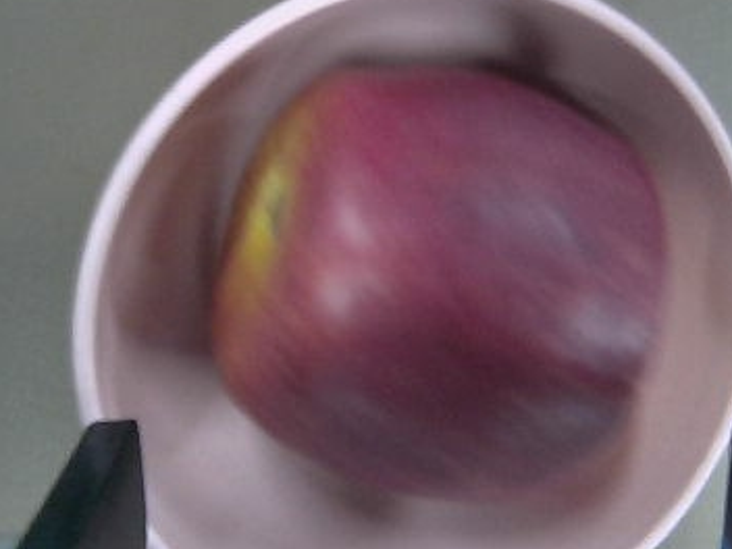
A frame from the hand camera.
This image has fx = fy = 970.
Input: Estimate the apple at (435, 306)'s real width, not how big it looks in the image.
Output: 7.3 cm.
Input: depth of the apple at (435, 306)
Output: 14.9 cm.
